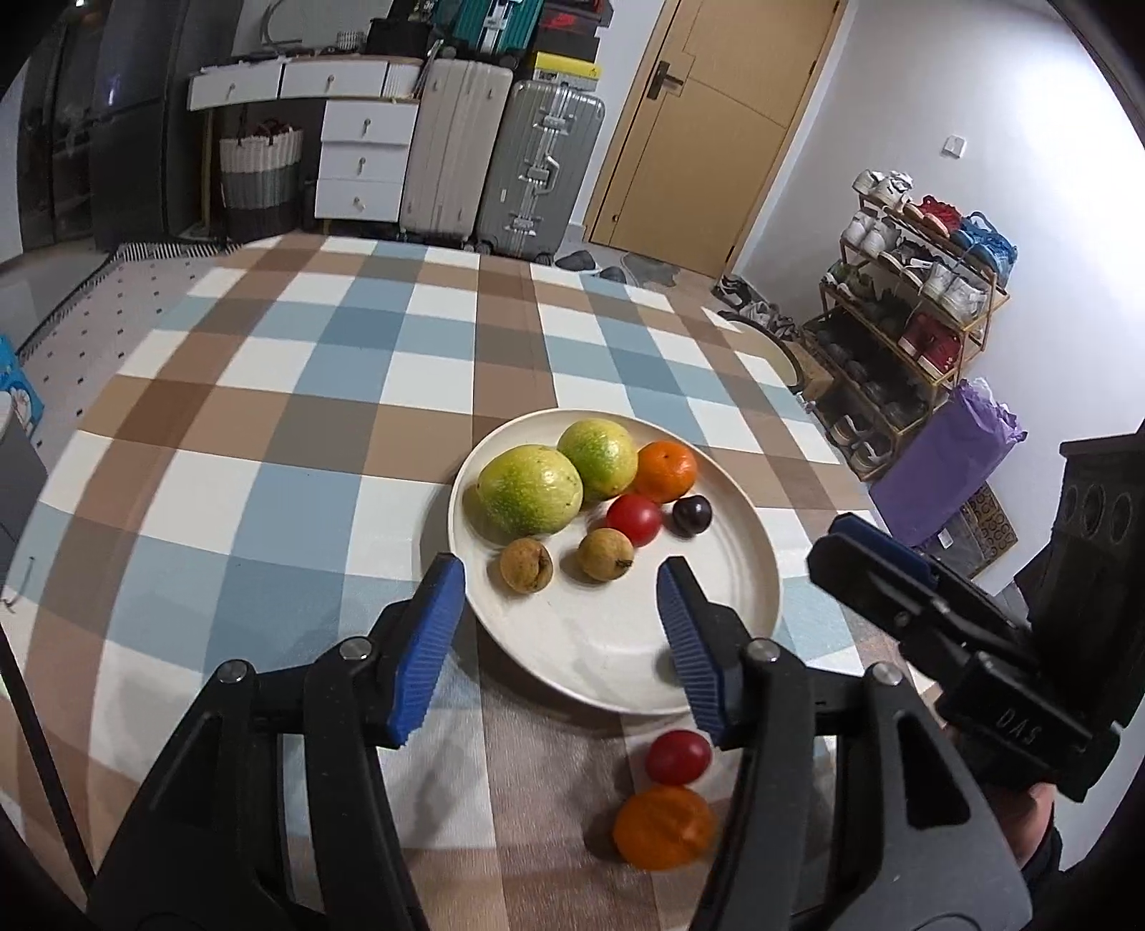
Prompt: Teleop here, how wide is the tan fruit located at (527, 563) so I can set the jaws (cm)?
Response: 2.8 centimeters

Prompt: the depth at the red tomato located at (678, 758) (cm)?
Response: 16.7 centimeters

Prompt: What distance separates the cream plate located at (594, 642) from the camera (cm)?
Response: 23.2 centimeters

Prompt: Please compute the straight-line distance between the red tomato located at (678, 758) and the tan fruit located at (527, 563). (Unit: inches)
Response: 5.1 inches

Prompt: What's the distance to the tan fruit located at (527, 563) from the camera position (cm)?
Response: 22.8 centimeters

